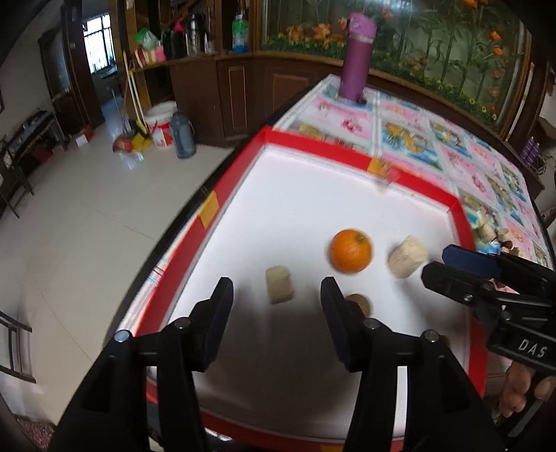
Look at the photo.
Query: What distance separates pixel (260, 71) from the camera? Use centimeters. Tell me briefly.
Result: The camera is separated from pixel (260, 71) by 109.2 cm.
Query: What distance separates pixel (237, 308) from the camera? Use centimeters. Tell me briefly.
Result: The camera is separated from pixel (237, 308) by 13.5 cm.
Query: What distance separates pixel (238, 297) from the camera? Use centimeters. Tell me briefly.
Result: The camera is separated from pixel (238, 297) by 14.0 cm.
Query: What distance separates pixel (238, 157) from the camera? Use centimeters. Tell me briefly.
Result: The camera is separated from pixel (238, 157) by 18.5 cm.
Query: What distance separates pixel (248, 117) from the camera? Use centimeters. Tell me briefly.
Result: The camera is separated from pixel (248, 117) by 138.5 cm.
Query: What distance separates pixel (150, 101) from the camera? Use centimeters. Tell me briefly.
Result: The camera is separated from pixel (150, 101) by 139.5 cm.
